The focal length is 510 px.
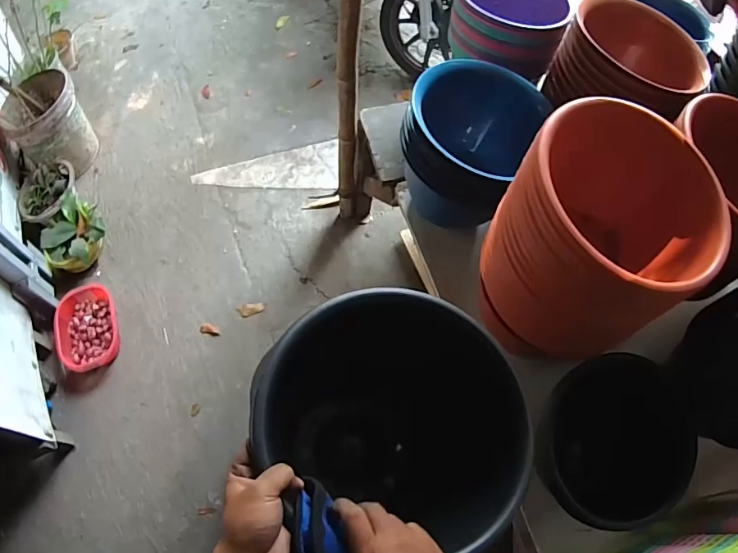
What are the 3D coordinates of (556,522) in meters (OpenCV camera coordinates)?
(0.351, 0.473, 0.837)

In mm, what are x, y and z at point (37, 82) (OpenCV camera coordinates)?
(-1301, -742, 1542)

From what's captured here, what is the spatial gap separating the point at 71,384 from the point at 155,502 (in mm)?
469

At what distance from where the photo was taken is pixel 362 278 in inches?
62.15

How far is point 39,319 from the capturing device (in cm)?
139.5

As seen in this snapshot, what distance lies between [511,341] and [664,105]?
505mm

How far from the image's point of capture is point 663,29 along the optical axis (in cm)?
81.1

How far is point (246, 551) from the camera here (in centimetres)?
36.7

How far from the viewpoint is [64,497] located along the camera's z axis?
123.2cm

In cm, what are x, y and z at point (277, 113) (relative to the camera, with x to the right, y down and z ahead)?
(-35.8, -62.5, 186.2)

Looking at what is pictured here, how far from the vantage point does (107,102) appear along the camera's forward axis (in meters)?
1.879

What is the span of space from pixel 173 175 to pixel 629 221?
1514 mm

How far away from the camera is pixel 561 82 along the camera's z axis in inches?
35.48

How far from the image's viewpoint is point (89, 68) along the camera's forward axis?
1.949 meters

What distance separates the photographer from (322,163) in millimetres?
1749
